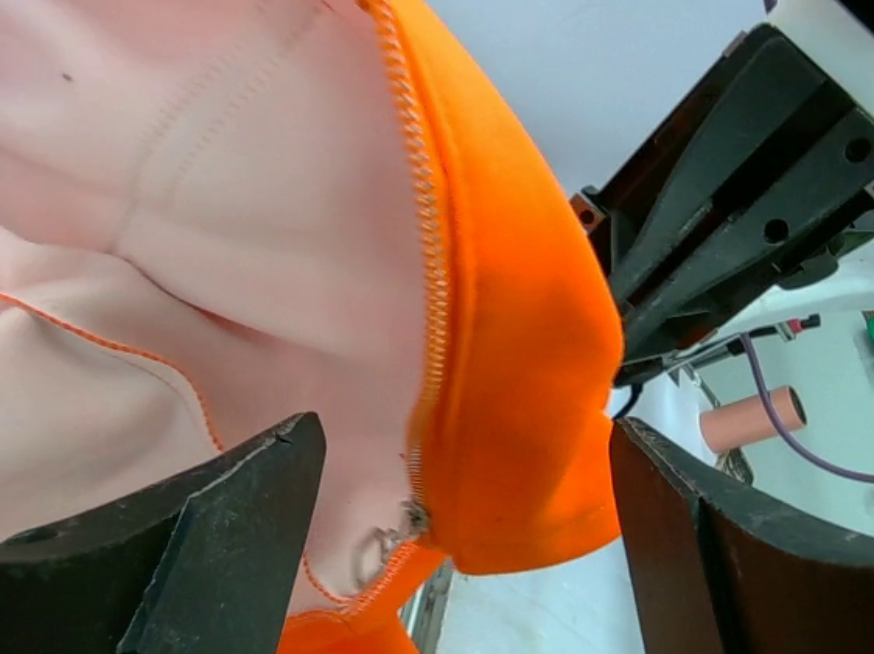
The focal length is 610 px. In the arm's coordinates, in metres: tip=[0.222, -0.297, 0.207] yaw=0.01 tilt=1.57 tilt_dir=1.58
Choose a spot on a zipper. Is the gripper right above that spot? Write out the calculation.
Zipper: pixel (412, 528)
Spot straight below the gripper: (133, 589)
Offset right in the image ≈ 0.032 m
Offset up in the image ≈ -0.001 m
Image right, in the arm's axes = (cos(yaw), sin(yaw)) = (cos(0.01), sin(0.01)) = (1.000, 0.010)
Image up, in the arm's axes = (-sin(yaw), cos(yaw)) = (-0.010, 1.000)
Move = offset right * image right + offset up * image up = 0.032 * (1.000, 0.010) + (-0.001) * (-0.010, 1.000) = (0.032, -0.001) m
Goal = tip + move = (0.222, -0.297) + (0.032, -0.001) = (0.254, -0.298) m
Distance to move = sqrt(0.032^2 + (-0.001)^2) = 0.032 m
Lined up (within 0.02 m)? 0.032 >= 0.02, so no
